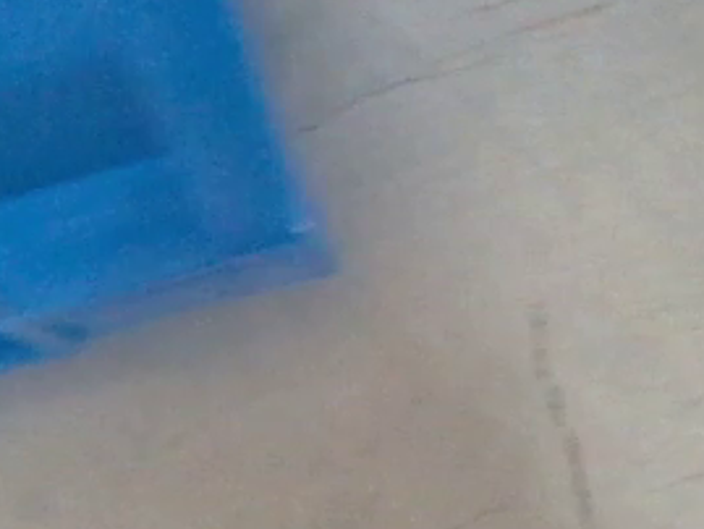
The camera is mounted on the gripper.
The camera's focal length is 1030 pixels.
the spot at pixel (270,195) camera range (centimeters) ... 11.5
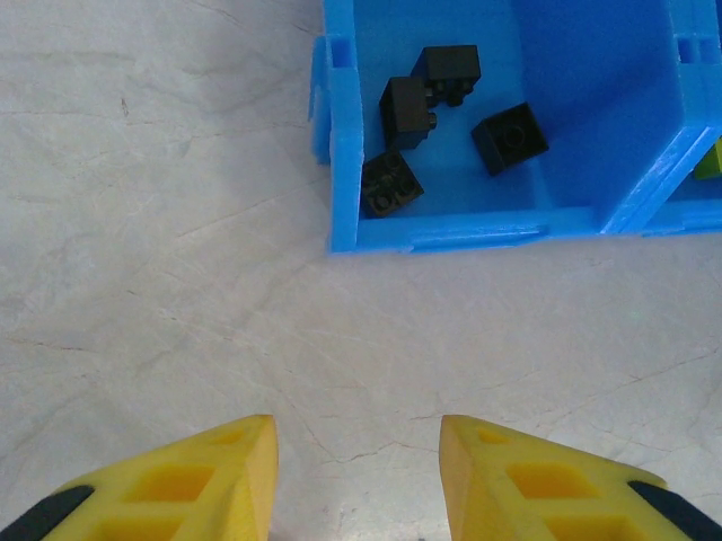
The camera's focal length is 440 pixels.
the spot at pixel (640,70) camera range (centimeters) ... 19.0
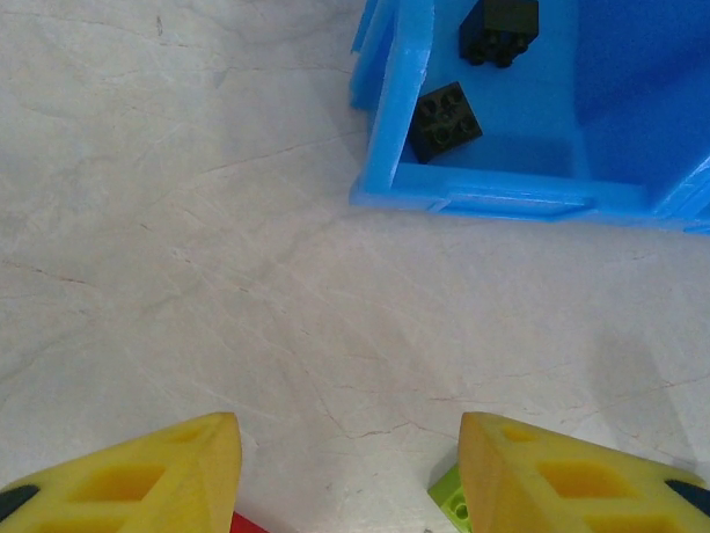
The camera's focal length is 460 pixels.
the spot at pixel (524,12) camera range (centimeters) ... 23.9
